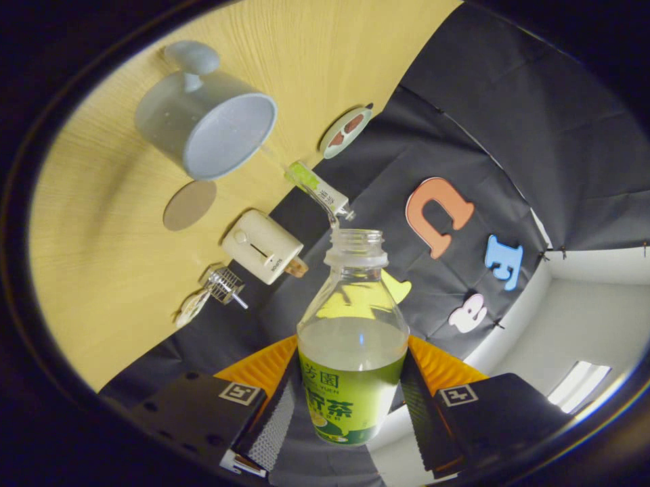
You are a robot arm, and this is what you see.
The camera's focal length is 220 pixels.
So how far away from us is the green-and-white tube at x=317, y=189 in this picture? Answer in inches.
The depth is 20.2 in.
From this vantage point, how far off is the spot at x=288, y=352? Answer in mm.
Somewhere near 103 mm.
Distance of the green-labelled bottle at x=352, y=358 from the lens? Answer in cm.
The camera is 8.3 cm from the green-labelled bottle at x=352, y=358.
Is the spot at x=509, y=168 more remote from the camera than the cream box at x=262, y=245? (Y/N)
Y.
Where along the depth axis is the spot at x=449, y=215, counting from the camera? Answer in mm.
Maybe 809 mm.
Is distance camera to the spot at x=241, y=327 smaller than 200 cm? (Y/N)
Y.
